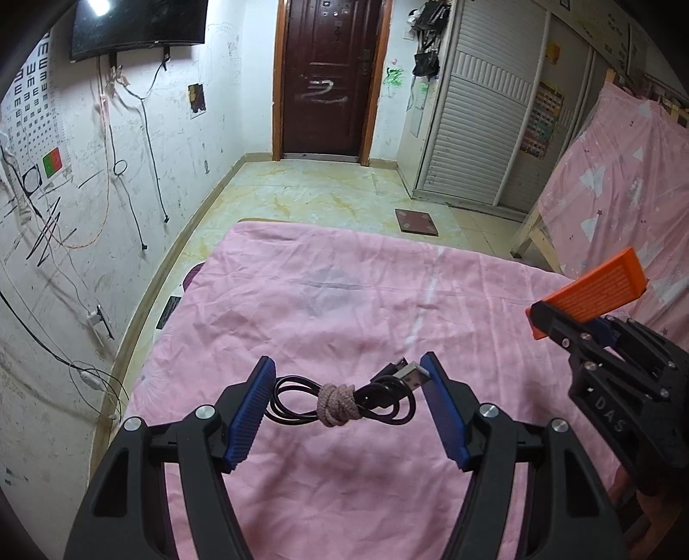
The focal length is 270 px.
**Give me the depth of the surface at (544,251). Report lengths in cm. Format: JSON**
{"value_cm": 130.5}

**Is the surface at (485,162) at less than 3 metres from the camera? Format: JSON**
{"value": true}

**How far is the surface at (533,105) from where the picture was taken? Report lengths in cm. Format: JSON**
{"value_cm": 123.9}

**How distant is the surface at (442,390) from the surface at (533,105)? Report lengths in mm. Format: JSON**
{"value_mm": 2331}

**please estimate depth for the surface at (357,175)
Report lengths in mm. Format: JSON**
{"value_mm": 2123}

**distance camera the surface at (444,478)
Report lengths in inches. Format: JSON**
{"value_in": 4.7}

